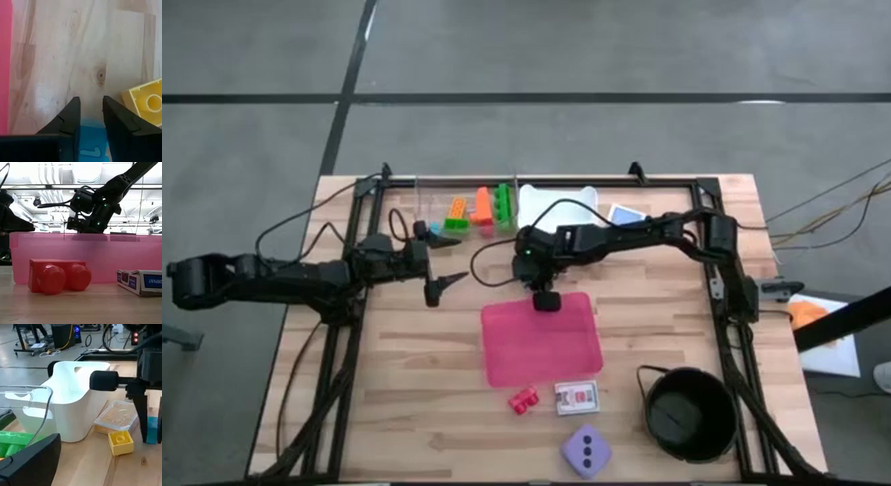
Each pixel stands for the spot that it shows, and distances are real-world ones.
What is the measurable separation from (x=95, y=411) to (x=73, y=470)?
121mm

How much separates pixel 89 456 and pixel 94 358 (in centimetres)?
50.9

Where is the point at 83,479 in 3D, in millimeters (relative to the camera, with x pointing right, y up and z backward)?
(4, -101, -243)

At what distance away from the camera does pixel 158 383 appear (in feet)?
0.739

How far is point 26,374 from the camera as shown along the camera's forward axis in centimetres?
317.5

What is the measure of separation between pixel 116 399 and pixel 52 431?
17.9 cm

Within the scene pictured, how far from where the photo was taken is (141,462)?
250mm

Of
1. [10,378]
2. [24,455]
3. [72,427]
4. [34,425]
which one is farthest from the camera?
[10,378]

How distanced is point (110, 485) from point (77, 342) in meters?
4.438

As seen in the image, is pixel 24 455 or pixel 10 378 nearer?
pixel 24 455

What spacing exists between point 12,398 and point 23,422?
58 mm

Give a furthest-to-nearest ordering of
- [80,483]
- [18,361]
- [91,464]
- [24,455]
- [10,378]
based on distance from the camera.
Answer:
[18,361], [10,378], [91,464], [80,483], [24,455]

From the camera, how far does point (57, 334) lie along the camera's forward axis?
12.923ft

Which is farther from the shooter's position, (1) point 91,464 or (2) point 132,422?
(2) point 132,422

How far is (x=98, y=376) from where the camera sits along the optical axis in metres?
0.241

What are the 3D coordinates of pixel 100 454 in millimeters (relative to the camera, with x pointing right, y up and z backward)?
(32, -76, -277)

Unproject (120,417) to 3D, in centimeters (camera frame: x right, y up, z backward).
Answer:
(7.4, -2.3, -32.2)

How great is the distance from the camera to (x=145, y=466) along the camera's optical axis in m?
0.242

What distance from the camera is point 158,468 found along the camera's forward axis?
23.6cm

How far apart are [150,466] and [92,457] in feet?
0.283

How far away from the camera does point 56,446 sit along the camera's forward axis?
0.102 m

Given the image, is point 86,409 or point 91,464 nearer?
point 91,464

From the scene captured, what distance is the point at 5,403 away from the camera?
0.301 meters
